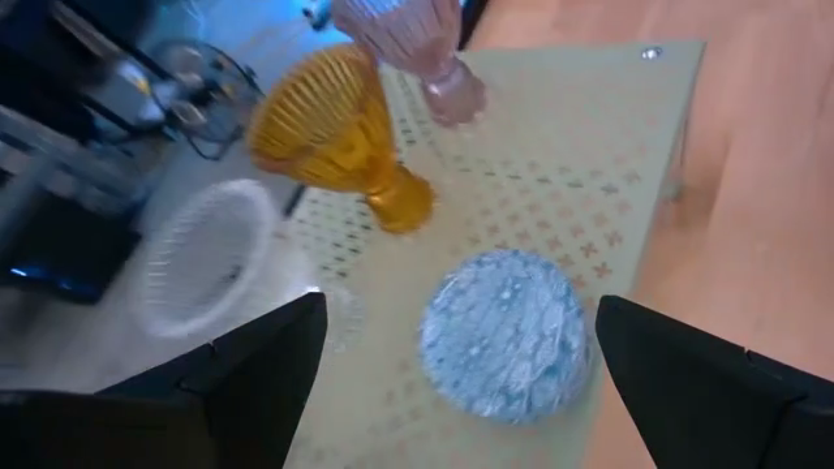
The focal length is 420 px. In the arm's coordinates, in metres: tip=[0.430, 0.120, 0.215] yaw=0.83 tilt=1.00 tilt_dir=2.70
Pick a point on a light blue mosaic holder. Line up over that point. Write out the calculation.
Light blue mosaic holder: pixel (506, 335)
Going straight down, the gripper lands at: (509, 363)
Offset right in the image ≈ 0.000 m
Offset up in the image ≈ 0.010 m
Image right, in the arm's axes = (cos(yaw), sin(yaw)) = (cos(0.83), sin(0.83)) = (0.675, 0.738)
Image up, in the arm's axes = (-sin(yaw), cos(yaw)) = (-0.738, 0.675)
Move = offset right * image right + offset up * image up = 0.000 * (0.675, 0.738) + 0.010 * (-0.738, 0.675) = (-0.007, 0.007) m
Target = tip + move = (0.430, 0.120) + (-0.007, 0.007) = (0.423, 0.127) m
Distance to move = sqrt((-0.007)^2 + 0.007^2) = 0.010 m
Lined up before the move (within 0.02 m)? 0.010 < 0.02, so yes
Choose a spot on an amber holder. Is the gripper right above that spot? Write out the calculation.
Amber holder: pixel (342, 130)
Going straight down, the gripper lands at: (509, 363)
Offset right in the image ≈ -0.048 m
Offset up in the image ≈ 0.093 m
Image right, in the arm's axes = (cos(yaw), sin(yaw)) = (cos(0.83), sin(0.83)) = (0.675, 0.738)
Image up, in the arm's axes = (-sin(yaw), cos(yaw)) = (-0.738, 0.675)
Move = offset right * image right + offset up * image up = -0.048 * (0.675, 0.738) + 0.093 * (-0.738, 0.675) = (-0.101, 0.027) m
Target = tip + move = (0.430, 0.120) + (-0.101, 0.027) = (0.329, 0.147) m
Distance to move = sqrt((-0.101)^2 + 0.027^2) = 0.105 m
Lined up (within 0.02 m)? 0.105 >= 0.02, so no
